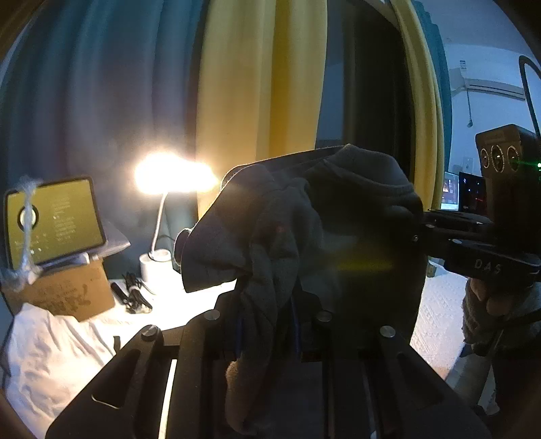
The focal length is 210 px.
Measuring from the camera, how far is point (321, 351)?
65 mm

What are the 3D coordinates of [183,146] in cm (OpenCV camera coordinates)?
(-19.8, -17.9, 42.7)

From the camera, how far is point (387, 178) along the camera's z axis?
0.402 ft

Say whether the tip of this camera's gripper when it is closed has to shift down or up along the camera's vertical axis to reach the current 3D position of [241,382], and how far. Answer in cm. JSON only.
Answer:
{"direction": "down", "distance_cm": 3.7}

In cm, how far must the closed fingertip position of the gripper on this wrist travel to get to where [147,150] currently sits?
39.8

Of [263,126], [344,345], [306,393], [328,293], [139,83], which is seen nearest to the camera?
[344,345]

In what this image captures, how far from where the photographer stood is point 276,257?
99 mm

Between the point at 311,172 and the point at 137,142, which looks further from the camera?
the point at 137,142

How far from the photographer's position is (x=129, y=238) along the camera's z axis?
17.05 inches

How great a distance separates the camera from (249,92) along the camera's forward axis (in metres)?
0.423

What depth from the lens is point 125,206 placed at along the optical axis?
1.316 ft

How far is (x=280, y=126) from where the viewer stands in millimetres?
542

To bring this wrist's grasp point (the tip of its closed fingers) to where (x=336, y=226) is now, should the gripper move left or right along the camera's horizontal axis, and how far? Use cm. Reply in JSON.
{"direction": "right", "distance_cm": 4.3}

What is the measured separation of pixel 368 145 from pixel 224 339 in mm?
1283

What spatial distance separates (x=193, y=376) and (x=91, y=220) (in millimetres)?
436

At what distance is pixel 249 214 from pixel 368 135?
48.81 inches

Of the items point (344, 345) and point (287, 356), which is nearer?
point (344, 345)

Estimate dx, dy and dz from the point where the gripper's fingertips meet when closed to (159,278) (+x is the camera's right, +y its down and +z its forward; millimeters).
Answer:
(-283, 107, 340)

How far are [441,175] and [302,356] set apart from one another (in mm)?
1082

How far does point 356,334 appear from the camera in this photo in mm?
67

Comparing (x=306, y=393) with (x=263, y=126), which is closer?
(x=306, y=393)

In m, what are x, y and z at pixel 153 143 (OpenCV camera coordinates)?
(-0.246, -0.171, 0.370)

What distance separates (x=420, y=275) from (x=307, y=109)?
1.720ft

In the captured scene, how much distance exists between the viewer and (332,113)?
39.54 inches

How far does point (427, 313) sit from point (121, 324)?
0.698 m

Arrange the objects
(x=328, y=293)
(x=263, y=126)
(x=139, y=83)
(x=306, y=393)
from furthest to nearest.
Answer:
(x=263, y=126) > (x=139, y=83) > (x=328, y=293) > (x=306, y=393)

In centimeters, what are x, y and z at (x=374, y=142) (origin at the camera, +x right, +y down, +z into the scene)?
(63.1, -48.7, 107.1)
